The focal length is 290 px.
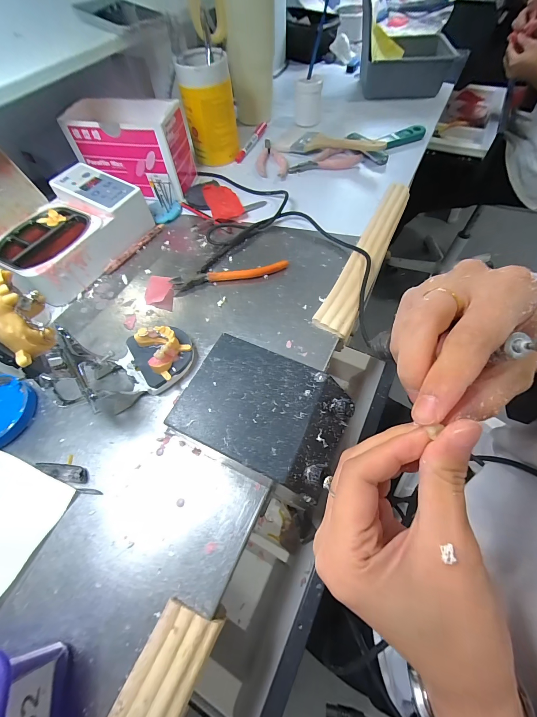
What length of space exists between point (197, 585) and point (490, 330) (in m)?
0.26

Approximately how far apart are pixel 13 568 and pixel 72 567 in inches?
1.74

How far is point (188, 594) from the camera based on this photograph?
0.21m

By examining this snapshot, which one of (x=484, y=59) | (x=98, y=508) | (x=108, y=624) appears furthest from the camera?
(x=484, y=59)

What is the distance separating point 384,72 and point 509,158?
0.57 meters

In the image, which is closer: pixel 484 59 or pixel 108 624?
pixel 108 624

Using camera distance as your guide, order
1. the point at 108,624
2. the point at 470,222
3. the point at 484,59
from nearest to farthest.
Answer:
1. the point at 108,624
2. the point at 484,59
3. the point at 470,222

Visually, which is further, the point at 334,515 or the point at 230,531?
the point at 230,531

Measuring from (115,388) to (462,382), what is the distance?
301mm

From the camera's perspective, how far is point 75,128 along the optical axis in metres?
0.39

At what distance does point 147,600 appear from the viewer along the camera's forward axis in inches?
8.41

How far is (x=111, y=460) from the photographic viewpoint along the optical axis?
0.27 meters

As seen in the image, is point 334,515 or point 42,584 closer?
point 334,515

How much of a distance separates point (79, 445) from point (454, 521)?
0.988 ft

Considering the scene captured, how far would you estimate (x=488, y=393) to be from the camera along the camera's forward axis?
0.14 meters

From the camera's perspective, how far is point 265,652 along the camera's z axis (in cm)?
30.8

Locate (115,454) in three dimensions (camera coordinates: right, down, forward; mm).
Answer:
(-144, 90, 268)

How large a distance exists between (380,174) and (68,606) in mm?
662

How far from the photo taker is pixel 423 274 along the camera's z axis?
4.395ft

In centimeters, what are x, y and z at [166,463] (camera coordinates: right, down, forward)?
(-9.3, 9.6, 26.3)

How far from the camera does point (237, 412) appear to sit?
0.20m

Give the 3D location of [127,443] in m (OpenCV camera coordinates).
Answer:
(-0.135, 0.081, 0.273)

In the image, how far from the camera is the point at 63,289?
0.35 meters
